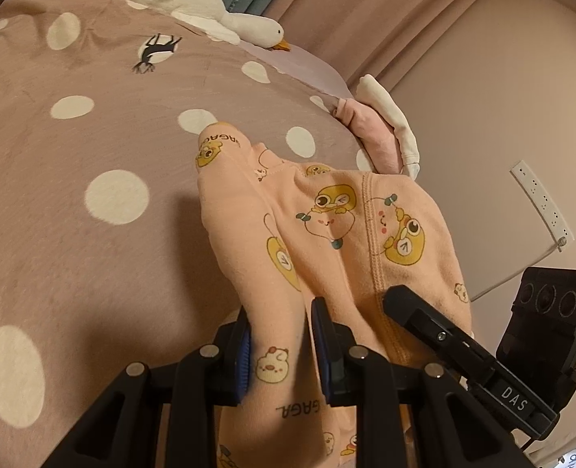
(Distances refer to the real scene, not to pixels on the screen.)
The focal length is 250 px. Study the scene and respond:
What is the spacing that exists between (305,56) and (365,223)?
1.040 m

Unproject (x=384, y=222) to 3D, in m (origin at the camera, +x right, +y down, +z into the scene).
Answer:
(0.062, -0.008, 0.153)

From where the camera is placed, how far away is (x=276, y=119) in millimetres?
413

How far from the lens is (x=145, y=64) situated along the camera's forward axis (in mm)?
276

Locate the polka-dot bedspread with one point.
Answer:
(65, 228)

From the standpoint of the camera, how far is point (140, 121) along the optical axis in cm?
25.7

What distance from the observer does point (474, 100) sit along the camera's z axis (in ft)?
2.711

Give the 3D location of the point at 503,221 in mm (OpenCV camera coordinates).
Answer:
(883, -61, 742)

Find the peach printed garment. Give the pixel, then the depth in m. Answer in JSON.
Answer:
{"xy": [330, 228], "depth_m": 0.160}

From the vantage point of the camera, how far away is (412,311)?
0.389ft

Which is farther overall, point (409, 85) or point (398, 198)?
point (409, 85)

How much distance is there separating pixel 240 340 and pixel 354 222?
106 millimetres

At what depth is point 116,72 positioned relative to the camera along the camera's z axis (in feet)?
0.818

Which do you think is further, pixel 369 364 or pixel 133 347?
pixel 133 347

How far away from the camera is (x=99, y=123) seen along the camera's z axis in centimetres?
21.4

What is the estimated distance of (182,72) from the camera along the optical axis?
31.0cm

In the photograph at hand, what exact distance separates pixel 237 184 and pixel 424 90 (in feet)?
4.671

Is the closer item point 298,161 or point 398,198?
point 398,198

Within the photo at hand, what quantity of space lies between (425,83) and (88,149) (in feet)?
4.865
